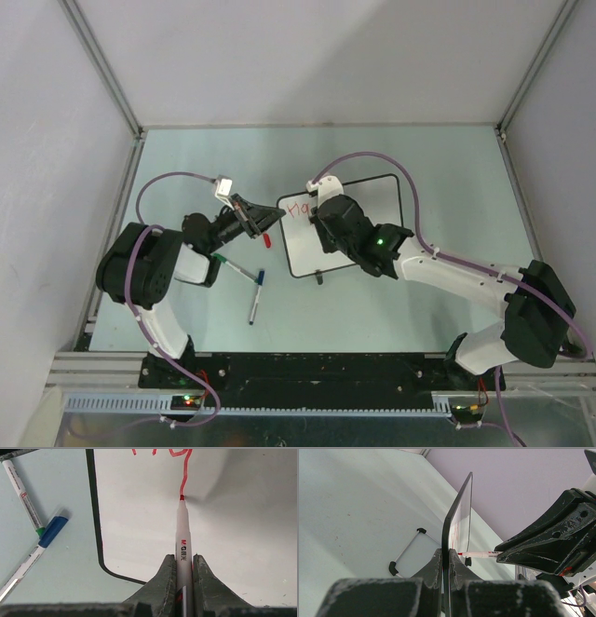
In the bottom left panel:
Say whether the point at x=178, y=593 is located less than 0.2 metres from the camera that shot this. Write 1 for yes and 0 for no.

1

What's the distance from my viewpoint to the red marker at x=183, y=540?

~0.150 metres

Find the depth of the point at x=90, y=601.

~0.309 metres

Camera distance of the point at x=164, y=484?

~0.180 metres

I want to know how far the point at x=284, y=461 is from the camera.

~0.141 metres

